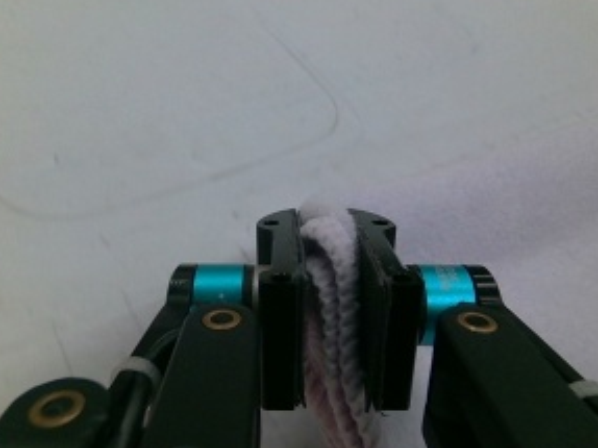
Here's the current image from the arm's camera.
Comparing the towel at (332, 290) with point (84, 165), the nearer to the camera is the towel at (332, 290).
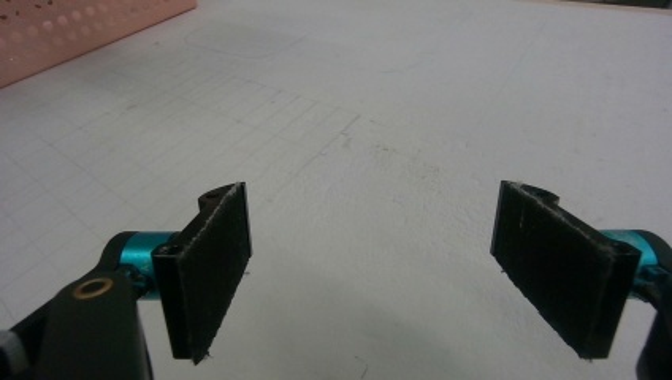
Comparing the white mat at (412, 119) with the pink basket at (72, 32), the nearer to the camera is the white mat.
